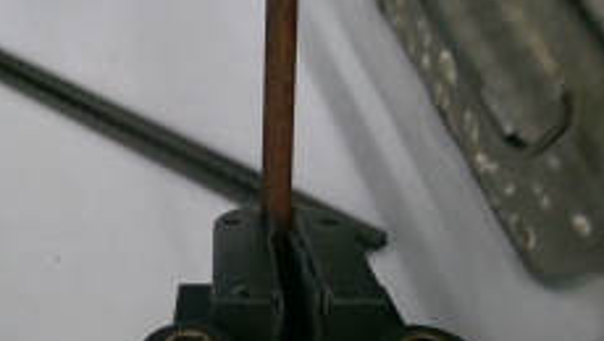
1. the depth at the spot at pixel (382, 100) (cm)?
around 19.2 centimeters
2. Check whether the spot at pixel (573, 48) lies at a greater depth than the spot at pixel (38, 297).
no
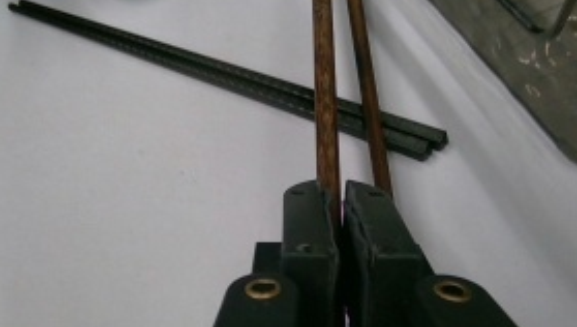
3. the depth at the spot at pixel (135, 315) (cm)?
around 15.1 centimeters
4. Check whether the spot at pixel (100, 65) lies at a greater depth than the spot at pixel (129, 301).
yes
